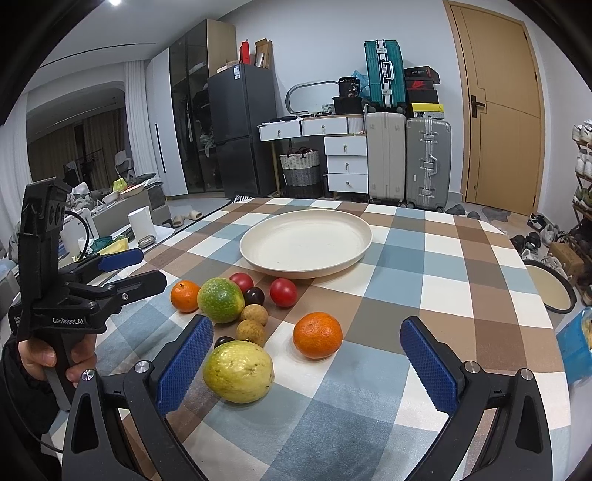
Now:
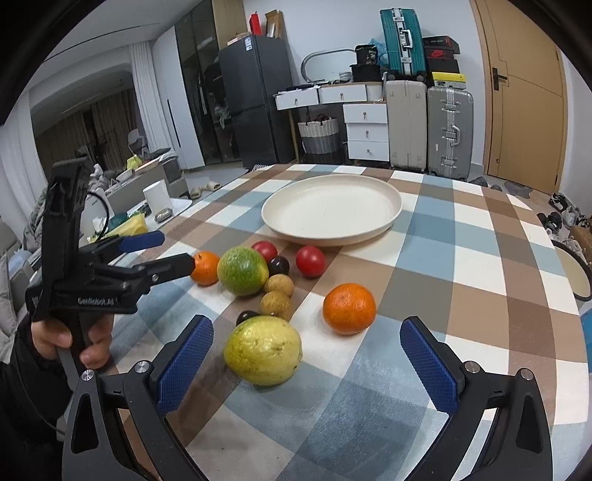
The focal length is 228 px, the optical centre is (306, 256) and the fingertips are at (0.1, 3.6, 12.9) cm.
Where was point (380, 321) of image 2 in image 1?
[347, 346]
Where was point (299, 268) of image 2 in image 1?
[273, 298]
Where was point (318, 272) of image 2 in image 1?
[290, 302]
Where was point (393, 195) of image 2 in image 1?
[364, 229]
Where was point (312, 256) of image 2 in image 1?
[285, 288]
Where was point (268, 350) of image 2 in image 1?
[242, 370]
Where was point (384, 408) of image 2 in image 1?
[352, 424]
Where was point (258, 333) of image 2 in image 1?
[233, 355]
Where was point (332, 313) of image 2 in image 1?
[301, 339]
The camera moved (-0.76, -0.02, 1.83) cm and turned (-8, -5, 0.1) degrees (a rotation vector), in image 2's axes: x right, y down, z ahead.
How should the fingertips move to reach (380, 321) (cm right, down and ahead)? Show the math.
In image 1: (347, 346)
Lens distortion: too large to triangulate
Depth ≈ 17.7 cm
Right of the camera ≈ 6.1 cm
Down from the camera ≈ 5.4 cm
From the fingertips = (right, down, depth) − fingertips = (6.1, 5.4, 17.7) − (0.1, 3.6, 12.9) = (6.0, 1.8, 4.8) cm
Would closing now pinch that exact spot? no
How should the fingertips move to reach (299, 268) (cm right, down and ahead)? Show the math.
In image 1: (273, 298)
Lens distortion: small
With the camera's turn undone = (273, 298) rotated by (8, 5, -0.1) degrees = (294, 266)
Disparity in x = 294 − 299 = -5 px, too small to triangulate
Depth ≈ 22.3 cm
Right of the camera = (x − centre x) × depth / focal length = (299 − 306) × 22.3 / 228 = -0.7 cm
Down from the camera = (y − centre y) × depth / focal length = (268 − 256) × 22.3 / 228 = 1.2 cm
From the fingertips = (right, down, depth) − fingertips = (-0.7, 1.2, 22.3) − (0.1, 3.6, 12.9) = (-0.8, -2.4, 9.4) cm
Would closing now pinch that exact spot? no
